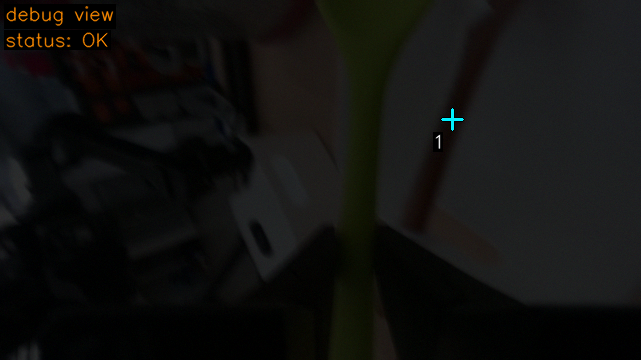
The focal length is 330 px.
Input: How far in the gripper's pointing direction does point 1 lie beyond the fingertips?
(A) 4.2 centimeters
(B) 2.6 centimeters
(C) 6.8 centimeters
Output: (A) 4.2 centimeters
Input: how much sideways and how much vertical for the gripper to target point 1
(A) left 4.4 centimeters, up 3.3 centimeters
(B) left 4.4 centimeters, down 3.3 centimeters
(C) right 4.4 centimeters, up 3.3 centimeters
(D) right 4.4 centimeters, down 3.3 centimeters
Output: (C) right 4.4 centimeters, up 3.3 centimeters
